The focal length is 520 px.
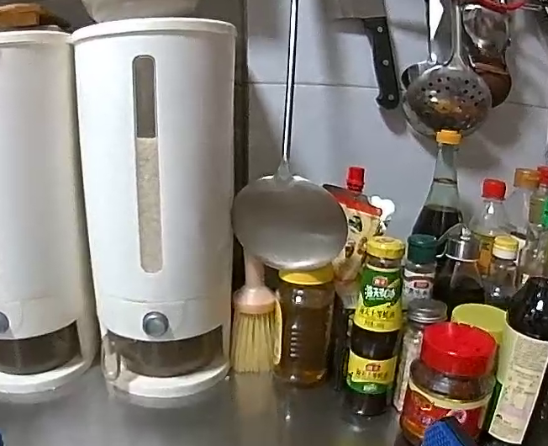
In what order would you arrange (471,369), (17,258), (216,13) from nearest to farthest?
1. (471,369)
2. (17,258)
3. (216,13)

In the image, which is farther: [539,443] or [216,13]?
[216,13]

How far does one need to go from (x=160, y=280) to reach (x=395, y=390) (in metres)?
0.275

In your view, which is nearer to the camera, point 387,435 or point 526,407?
point 526,407

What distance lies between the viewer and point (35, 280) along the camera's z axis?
1.635 feet

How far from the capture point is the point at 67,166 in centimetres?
51.4

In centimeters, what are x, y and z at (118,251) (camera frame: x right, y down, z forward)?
(-15.4, 2.7, 49.6)

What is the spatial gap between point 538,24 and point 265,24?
0.401 meters

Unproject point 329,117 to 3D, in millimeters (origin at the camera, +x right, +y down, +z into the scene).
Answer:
(73, -137, 661)

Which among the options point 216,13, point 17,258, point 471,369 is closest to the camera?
point 471,369

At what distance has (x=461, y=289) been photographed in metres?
0.562

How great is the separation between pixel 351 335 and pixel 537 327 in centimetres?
19.0

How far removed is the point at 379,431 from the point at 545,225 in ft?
0.849

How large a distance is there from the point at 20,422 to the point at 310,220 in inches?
14.49

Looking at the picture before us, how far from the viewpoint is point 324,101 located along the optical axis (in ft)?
2.145

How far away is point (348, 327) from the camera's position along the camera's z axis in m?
0.546

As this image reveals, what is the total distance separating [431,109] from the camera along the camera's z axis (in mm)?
640

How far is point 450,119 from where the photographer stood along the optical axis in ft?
2.112

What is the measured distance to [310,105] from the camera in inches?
25.76

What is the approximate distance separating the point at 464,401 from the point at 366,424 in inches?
4.80

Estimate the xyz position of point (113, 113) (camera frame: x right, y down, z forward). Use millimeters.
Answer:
(-147, -105, 458)

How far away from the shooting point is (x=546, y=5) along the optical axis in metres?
0.602

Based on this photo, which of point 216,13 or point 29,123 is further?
point 216,13
